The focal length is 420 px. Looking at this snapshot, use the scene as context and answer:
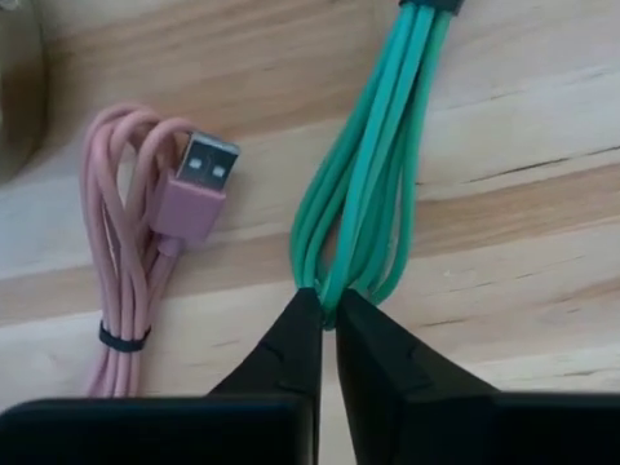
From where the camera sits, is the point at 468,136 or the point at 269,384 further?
the point at 468,136

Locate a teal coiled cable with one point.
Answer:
(377,155)

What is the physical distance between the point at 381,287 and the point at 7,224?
0.377 feet

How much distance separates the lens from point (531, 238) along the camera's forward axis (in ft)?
0.415

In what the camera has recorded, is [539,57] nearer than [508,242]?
Yes

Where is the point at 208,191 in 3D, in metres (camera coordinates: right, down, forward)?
(-0.026, -0.010, 0.107)

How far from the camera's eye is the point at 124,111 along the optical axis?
10.4 centimetres

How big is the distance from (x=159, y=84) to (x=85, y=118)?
23mm

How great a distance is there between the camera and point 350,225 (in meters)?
0.107

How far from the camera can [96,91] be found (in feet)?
0.351

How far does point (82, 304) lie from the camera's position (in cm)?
13.5

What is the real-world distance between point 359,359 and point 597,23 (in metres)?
0.098

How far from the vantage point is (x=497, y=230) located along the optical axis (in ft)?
0.411

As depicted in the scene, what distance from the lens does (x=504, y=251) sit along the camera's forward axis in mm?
128

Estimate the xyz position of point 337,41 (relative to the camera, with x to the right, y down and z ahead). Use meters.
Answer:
(0.007, -0.047, 0.104)

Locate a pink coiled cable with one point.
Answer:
[136, 246]

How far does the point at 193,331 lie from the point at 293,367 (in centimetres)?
8.4

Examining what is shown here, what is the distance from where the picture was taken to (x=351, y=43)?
10.4cm

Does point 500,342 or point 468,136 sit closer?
point 468,136
